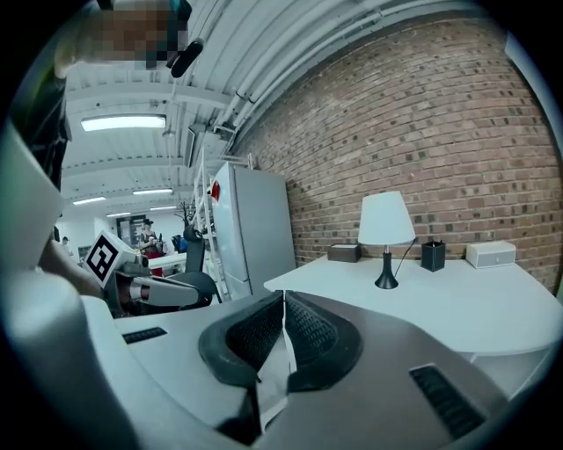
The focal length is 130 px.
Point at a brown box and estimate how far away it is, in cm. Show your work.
Pixel: (343, 254)
Edge pixels: (327, 253), (361, 253)
Span in pixels = 361 - 327 = 34 px
Real span ≈ 22.0 cm
Distance from the camera = focal length × real span / span in pixels = 130 × 22.0 / 34 = 84.1 cm
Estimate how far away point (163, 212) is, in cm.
393.5
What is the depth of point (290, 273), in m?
0.770
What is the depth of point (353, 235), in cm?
86.5
